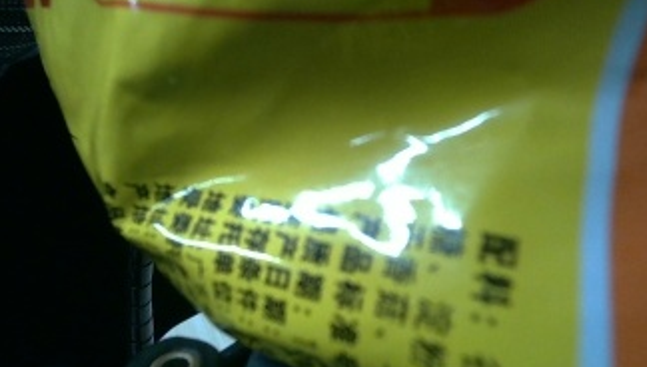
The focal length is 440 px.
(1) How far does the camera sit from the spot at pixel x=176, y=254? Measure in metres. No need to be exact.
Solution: The camera is 0.06m from the spot at pixel x=176, y=254.
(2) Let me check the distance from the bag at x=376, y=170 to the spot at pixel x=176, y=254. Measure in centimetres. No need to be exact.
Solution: That's roughly 3cm.
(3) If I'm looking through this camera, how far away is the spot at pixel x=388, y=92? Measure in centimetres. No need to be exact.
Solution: It's roughly 6cm from the lens.
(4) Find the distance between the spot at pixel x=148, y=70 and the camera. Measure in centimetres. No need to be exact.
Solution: About 6cm from the camera.
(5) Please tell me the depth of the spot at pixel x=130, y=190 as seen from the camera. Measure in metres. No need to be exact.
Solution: Roughly 0.07m.
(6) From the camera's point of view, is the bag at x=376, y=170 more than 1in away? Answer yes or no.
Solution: yes
